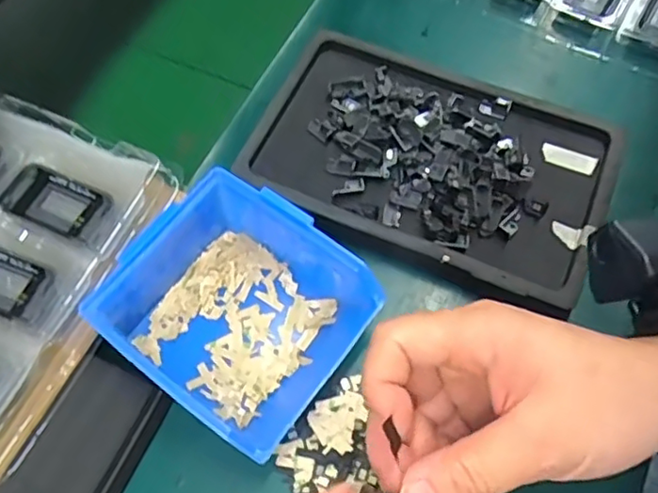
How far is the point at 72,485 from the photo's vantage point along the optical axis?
1.064 feet

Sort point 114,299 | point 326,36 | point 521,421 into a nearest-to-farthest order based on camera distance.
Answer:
point 521,421
point 114,299
point 326,36

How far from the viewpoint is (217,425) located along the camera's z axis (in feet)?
1.01

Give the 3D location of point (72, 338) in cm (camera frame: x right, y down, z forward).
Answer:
(-14.9, 5.3, 34.8)

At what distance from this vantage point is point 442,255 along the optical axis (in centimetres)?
39.6

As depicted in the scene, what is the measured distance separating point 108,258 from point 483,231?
0.796ft

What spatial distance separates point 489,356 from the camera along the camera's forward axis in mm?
214

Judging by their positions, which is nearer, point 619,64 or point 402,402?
point 402,402

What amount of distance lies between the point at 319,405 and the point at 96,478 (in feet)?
0.44

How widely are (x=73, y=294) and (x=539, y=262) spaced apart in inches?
11.57

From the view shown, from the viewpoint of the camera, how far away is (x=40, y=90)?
0.83 metres

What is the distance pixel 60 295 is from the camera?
35.0 cm

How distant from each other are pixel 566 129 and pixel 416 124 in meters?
0.11

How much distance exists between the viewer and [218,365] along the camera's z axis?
1.254ft

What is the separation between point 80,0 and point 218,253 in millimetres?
542

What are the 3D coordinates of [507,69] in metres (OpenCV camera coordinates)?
(0.147, -0.146, 0.498)

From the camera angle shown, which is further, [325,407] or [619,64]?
[619,64]

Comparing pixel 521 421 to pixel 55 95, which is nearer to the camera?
pixel 521 421

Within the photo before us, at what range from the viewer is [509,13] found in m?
0.52

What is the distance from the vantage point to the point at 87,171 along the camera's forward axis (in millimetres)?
382

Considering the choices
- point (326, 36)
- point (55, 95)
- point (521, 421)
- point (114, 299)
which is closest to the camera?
point (521, 421)

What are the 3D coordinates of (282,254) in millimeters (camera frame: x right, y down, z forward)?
(-32, 5, 410)

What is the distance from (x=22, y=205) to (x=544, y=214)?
1.132 ft
